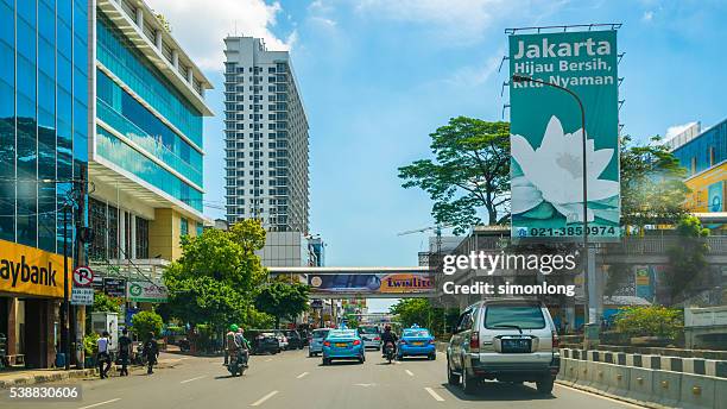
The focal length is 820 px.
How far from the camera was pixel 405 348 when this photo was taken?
3784 centimetres

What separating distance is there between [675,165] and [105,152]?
36245 mm

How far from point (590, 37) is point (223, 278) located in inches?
1235

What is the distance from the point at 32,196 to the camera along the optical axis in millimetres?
33500

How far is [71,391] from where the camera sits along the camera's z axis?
23.0 metres

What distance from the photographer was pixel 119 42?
56938 mm

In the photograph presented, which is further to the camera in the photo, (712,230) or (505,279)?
(712,230)

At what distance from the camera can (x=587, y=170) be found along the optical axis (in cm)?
3744

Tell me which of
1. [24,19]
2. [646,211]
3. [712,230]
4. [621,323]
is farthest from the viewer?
[712,230]

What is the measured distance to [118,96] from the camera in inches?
2185

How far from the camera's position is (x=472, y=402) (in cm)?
1634

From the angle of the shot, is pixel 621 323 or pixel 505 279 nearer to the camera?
pixel 621 323

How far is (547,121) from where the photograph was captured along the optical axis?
1489 inches

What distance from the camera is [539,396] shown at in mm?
17469

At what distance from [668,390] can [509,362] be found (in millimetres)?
3466

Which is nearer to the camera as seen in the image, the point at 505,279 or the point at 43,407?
the point at 43,407

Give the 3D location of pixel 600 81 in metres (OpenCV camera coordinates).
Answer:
(10.88, -5.64, 37.75)

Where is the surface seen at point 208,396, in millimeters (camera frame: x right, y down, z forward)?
(-3597, 4451, 19078)

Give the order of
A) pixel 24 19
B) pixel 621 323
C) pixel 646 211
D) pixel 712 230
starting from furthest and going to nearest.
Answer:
pixel 712 230, pixel 646 211, pixel 621 323, pixel 24 19

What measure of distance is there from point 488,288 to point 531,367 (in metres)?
41.3

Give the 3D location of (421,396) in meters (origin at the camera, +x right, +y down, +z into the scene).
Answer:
(1.26, 4.19, 17.95)

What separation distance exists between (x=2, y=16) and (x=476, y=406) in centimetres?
2487

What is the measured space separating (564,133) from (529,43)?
4.61 m
